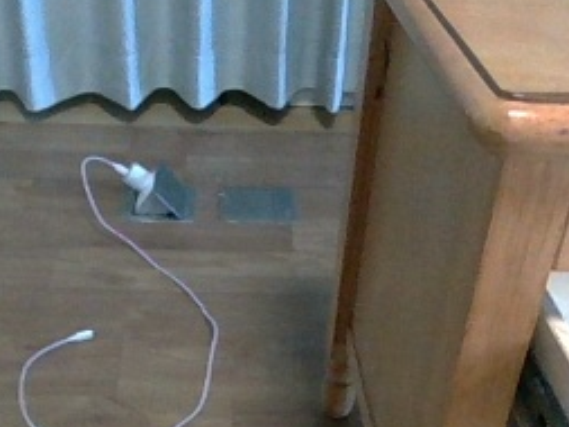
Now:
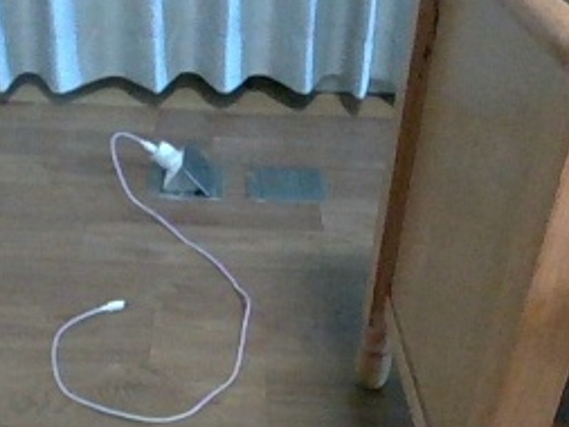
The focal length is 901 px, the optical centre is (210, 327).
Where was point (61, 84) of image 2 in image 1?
[37, 102]
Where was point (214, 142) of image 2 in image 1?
[187, 162]
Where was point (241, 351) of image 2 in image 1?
[208, 381]
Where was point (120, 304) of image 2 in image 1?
[88, 334]
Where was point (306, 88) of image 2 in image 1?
[280, 103]
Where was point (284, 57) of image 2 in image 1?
[257, 72]
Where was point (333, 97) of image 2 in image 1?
[308, 111]
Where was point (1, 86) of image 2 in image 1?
out of view
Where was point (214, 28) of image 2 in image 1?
[187, 44]
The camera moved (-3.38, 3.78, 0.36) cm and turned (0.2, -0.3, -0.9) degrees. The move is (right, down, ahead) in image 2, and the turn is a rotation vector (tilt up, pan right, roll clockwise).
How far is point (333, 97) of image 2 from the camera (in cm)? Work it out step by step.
Same point in image 1: (308, 111)
Lens distortion: small
Without the rotation = (308, 111) rotated by (-0.2, 0.3, 0.9) degrees = (316, 116)
Disparity in y = 116 - 97 = 19 px
Pixels from centre = 116 - 327 = -211 px
Depth = (focal length * move down - pixels from centre * move ahead) / disparity = (901 * 3.78 - (-211) * 0.36) / 19 = (3405.78 - (-75.96)) / 19 = 3481.74 / 19 = 183.2 cm
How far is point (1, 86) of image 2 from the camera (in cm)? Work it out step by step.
Same point in image 1: out of view, so can't triangulate
Depth: about 173.2 cm
